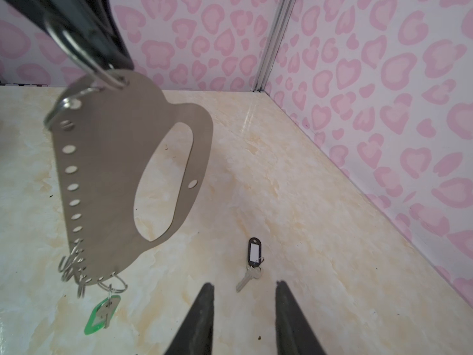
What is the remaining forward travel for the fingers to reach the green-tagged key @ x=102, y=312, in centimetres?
Roughly 9.1 cm.

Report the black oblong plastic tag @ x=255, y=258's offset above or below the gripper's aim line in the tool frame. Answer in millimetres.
Down by 183 mm.

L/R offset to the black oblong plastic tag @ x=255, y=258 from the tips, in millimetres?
Right by 21 mm.

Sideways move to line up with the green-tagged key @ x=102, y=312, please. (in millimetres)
Left by 158 mm.

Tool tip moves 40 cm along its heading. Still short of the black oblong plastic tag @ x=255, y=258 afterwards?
No.

